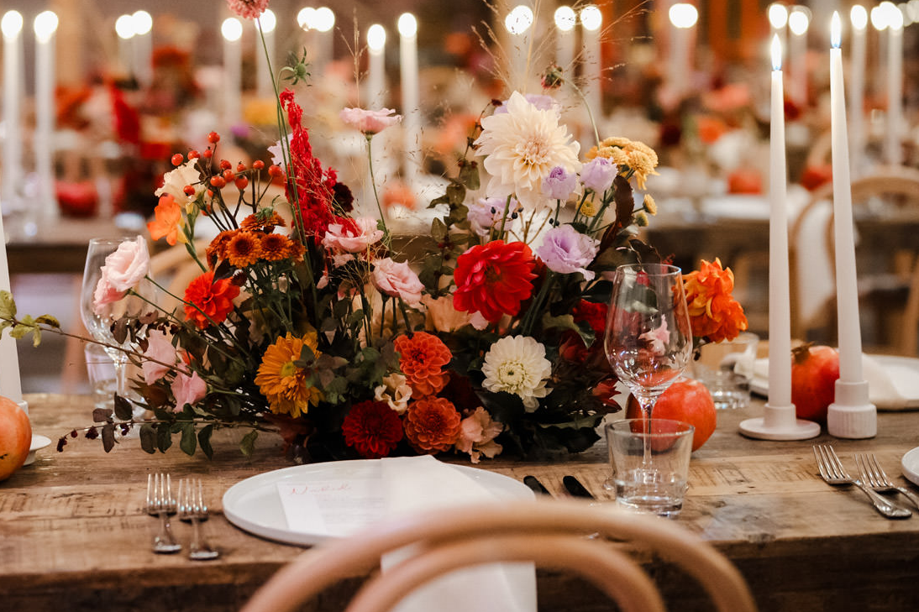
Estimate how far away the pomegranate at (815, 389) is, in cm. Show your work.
Edge pixels: (820, 345), (820, 424)
Real span: about 8.8 cm
Span in pixels = 424 - 345 = 79 px
Focal length: about 1270 px
Distance from the camera = focal length * real span / span in pixels = 1270 * 8.8 / 79 = 141.5 cm
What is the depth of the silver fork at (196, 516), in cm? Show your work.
Edge pixels: (184, 478), (205, 560)
Real span: about 7.4 cm
Span in pixels = sqrt((205 - 184)^2 + (560 - 478)^2) = 85 px
Distance from the camera = focal length * real span / span in pixels = 1270 * 7.4 / 85 = 110.6 cm
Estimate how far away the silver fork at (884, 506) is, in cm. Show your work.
Edge pixels: (814, 445), (903, 518)
Real span: about 11.0 cm
Span in pixels = sqrt((903 - 814)^2 + (518 - 445)^2) = 115 px
Distance from the camera = focal length * real span / span in pixels = 1270 * 11.0 / 115 = 121.5 cm
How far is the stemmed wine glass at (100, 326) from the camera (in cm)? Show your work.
Edge pixels: (123, 239), (104, 408)
Real span: about 18.4 cm
Span in pixels = sqrt((123 - 104)^2 + (408 - 239)^2) = 170 px
Distance from the camera = focal length * real span / span in pixels = 1270 * 18.4 / 170 = 137.5 cm
